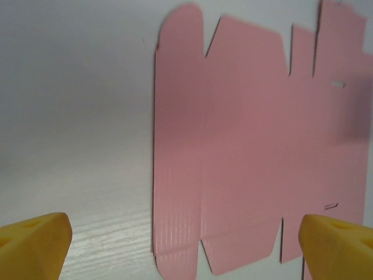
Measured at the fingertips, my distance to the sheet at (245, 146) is 4.7 in.
